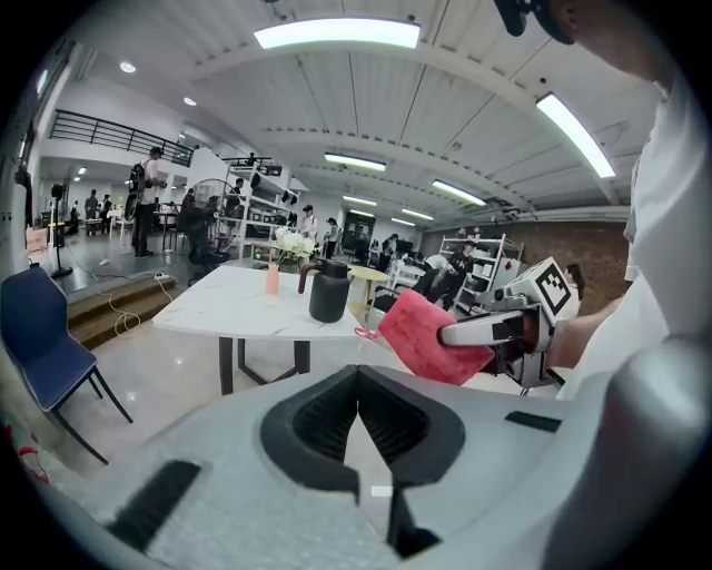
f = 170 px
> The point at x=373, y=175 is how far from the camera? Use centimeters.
417 cm
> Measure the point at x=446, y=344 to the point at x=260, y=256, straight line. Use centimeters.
313 cm
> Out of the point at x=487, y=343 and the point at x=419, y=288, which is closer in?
the point at x=487, y=343
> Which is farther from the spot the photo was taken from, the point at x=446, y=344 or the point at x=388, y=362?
the point at x=388, y=362
